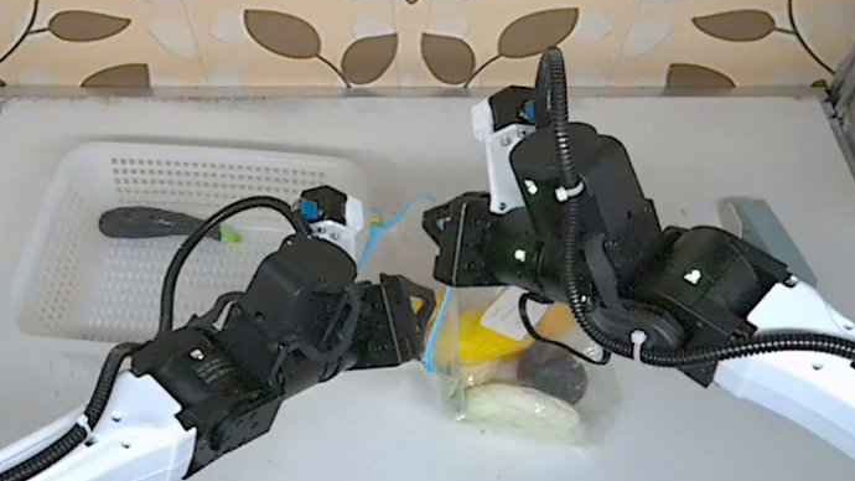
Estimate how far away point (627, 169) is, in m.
0.55
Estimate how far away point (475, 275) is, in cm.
65.8
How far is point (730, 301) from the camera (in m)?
0.52
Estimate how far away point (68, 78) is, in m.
1.26
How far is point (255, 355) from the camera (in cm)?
60.8
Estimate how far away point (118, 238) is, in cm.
108.0
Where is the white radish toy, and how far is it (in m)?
(537, 414), 0.880 m
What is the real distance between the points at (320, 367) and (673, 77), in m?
0.81
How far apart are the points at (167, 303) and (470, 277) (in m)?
0.23
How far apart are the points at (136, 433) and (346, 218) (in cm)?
26.2
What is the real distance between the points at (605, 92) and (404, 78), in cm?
28.0
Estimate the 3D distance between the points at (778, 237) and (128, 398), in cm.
77.6
